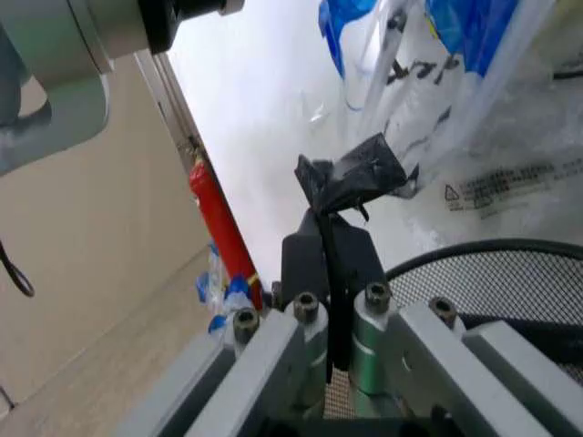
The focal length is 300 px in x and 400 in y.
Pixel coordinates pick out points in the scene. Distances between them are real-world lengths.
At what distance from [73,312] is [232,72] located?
1.746 meters

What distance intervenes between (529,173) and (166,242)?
2.099m

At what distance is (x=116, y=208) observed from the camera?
188.9 centimetres

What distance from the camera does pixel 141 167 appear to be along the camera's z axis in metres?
1.974

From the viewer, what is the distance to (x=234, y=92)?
0.697m

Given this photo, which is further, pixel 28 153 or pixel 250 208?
pixel 250 208

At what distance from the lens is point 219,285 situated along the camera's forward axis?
107.2 cm

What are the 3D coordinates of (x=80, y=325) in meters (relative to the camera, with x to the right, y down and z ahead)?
(-1.264, 0.484, 1.806)

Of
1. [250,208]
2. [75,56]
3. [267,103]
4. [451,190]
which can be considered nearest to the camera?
[75,56]

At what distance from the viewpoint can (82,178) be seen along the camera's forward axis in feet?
5.846

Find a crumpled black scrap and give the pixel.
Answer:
(351,177)

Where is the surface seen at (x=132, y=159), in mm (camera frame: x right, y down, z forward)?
(-1012, -298, 1940)

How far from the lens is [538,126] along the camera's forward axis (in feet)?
0.876

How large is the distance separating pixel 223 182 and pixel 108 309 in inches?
57.66

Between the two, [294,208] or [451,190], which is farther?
[294,208]

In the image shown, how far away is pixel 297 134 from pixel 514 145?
1.284 ft

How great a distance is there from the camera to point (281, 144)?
65.4 cm

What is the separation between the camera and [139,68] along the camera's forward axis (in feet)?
6.459
